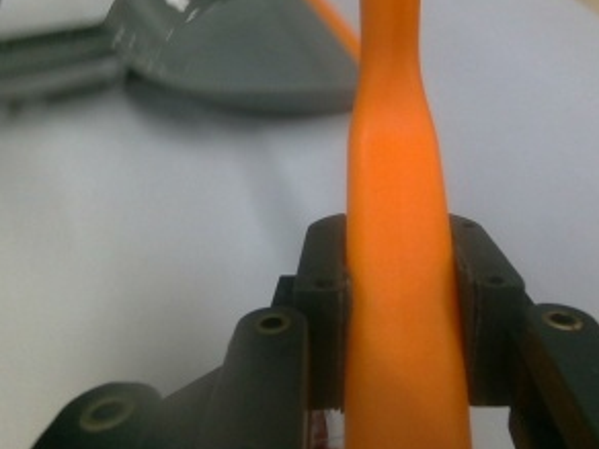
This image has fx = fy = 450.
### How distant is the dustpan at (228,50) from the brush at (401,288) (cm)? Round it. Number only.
27

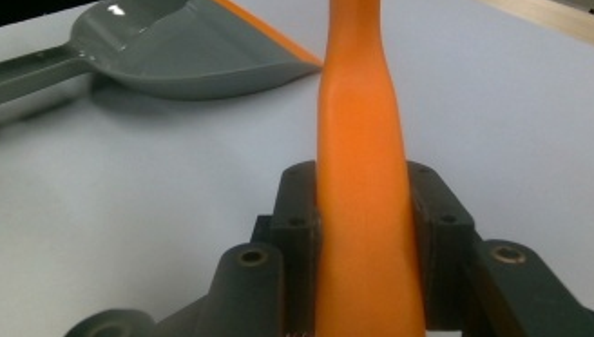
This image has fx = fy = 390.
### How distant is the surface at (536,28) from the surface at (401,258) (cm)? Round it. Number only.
34

